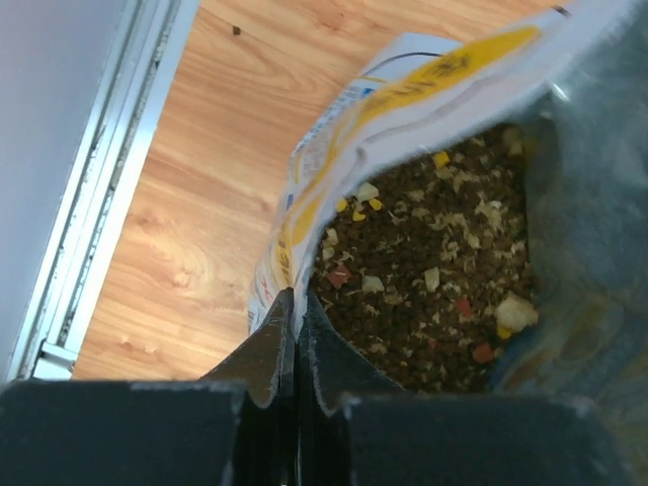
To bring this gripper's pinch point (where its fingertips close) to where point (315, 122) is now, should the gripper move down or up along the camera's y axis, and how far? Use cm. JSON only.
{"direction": "up", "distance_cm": 12.5}

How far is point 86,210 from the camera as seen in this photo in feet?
1.333

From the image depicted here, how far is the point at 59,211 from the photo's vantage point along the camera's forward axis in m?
0.419

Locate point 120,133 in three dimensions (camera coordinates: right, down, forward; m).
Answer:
(-0.188, -0.102, 0.395)

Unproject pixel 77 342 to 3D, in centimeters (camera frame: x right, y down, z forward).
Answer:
(-23.6, 9.6, 40.4)

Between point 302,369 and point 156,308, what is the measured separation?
1.137 ft

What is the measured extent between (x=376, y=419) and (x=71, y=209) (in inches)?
18.06

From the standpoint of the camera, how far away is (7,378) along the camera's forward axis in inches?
17.18

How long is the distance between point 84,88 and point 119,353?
24.5 centimetres

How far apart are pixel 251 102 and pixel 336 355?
330 mm

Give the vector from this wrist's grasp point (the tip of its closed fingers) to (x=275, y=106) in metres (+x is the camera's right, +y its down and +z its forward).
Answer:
(-0.033, -0.138, 0.234)

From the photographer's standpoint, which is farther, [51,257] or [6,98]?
[51,257]

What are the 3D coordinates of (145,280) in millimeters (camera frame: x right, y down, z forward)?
(-165, 35, 395)

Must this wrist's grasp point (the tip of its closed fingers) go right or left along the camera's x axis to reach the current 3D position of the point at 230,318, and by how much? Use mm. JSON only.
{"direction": "left", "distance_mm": 79}

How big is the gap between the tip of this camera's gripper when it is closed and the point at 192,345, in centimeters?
29.2

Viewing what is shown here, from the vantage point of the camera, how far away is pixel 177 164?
0.383 m

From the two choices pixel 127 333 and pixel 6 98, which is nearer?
pixel 6 98

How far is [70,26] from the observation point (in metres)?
0.328

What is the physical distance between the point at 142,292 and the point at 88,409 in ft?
1.299

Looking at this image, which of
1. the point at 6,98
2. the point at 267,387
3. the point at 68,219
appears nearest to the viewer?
the point at 267,387

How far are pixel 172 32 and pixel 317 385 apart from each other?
38.7cm

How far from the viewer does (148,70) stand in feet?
1.261

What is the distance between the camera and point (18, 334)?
42.8cm

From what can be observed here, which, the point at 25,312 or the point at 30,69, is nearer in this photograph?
the point at 30,69

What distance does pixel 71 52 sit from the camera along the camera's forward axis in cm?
34.1

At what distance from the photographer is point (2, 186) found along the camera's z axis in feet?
1.064

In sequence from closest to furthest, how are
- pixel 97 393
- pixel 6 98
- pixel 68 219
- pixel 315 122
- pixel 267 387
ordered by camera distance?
1. pixel 97 393
2. pixel 267 387
3. pixel 6 98
4. pixel 315 122
5. pixel 68 219
